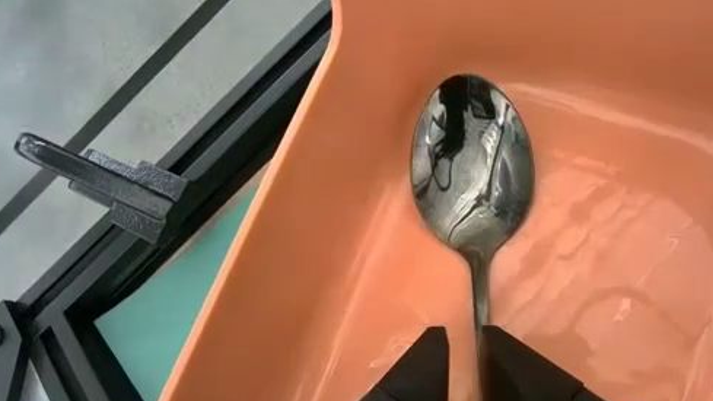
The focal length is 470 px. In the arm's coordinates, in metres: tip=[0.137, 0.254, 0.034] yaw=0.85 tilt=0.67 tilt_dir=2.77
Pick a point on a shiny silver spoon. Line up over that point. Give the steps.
Shiny silver spoon: pixel (473, 149)
Going straight down, the gripper lands at: (483, 358)
Error right in the image ≈ 0.003 m
Error up in the image ≈ 0.060 m
Image right, in the arm's axes = (cos(yaw), sin(yaw)) = (cos(0.85), sin(0.85)) = (0.660, 0.751)
Image up, in the arm's axes = (-sin(yaw), cos(yaw)) = (-0.751, 0.660)
Move = error right * image right + error up * image up = 0.003 * (0.660, 0.751) + 0.060 * (-0.751, 0.660) = (-0.043, 0.042) m
Goal = tip + move = (0.137, 0.254) + (-0.043, 0.042) = (0.094, 0.296) m
Length of the move = sqrt((-0.043)^2 + 0.042^2) = 0.060 m
Lined up before the move (within 0.02 m)? 0.060 >= 0.02, so no
